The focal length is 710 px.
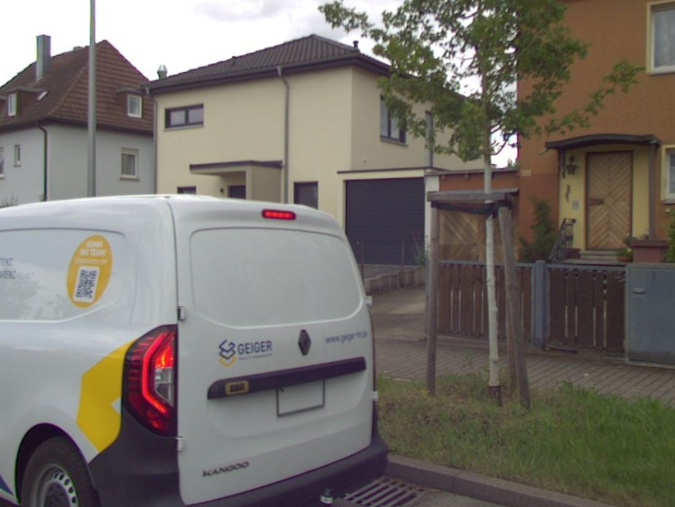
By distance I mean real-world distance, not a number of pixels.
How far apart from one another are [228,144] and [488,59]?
1878 centimetres

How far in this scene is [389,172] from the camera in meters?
19.8

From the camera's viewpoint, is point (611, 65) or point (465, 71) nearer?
point (611, 65)

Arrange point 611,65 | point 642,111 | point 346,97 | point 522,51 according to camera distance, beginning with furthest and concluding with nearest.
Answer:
1. point 346,97
2. point 642,111
3. point 522,51
4. point 611,65

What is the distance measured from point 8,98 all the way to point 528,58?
3391 centimetres

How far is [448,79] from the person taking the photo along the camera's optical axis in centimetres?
584

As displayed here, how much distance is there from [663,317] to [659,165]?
8783mm

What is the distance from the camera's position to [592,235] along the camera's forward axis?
1658cm

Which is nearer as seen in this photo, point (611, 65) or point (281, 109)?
point (611, 65)

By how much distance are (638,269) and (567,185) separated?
900 cm

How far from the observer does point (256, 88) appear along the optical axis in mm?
23307

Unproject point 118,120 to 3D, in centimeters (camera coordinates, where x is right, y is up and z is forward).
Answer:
(-1057, 622, 3333)

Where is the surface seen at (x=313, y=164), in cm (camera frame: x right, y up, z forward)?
(-78, 271, 2215)

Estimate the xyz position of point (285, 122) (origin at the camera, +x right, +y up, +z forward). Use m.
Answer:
(-1.72, 4.10, 22.66)

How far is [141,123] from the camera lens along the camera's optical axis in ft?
114

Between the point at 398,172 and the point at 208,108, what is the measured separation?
8.25m

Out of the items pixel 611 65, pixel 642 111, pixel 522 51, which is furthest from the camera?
pixel 642 111

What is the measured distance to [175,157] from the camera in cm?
2526

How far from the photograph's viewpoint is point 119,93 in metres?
34.3

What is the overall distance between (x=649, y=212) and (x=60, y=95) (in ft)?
87.3

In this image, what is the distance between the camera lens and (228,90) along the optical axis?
23.9 meters

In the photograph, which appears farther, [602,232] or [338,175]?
[338,175]

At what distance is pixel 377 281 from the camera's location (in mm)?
2995
